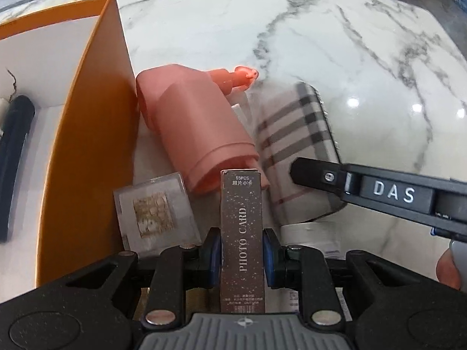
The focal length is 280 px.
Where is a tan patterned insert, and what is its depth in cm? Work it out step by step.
Location: (156, 213)
Edge pixels: (147, 196), (158, 234)
Size in pixels = √((158 - 147)² + (234 - 196)²) = 40 px
Real size ≈ 2.4 cm
Depth = focal length · real size / size in pixels = 280 · 2.4 / 40 = 16.8 cm
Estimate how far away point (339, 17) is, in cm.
34.4
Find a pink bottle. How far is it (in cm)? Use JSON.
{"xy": [195, 131], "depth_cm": 17.4}
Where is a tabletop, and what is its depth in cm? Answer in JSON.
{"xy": [375, 66], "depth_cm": 30.6}
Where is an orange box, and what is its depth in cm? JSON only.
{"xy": [89, 142], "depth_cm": 13.3}
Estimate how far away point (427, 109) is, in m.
0.29
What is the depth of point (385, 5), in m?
0.40
